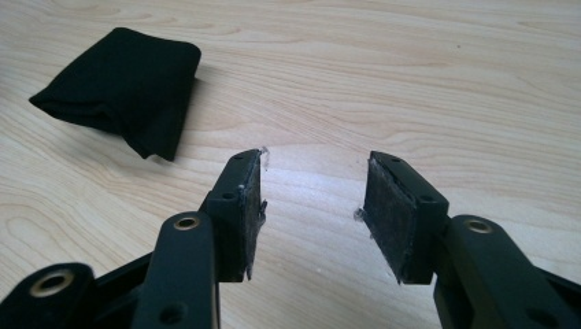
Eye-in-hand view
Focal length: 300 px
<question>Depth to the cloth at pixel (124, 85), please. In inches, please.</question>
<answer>about 7.3 inches</answer>
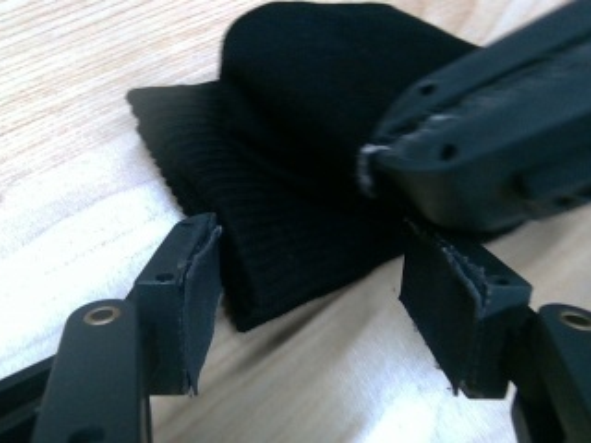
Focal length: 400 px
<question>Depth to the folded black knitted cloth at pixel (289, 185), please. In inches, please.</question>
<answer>about 4.2 inches</answer>
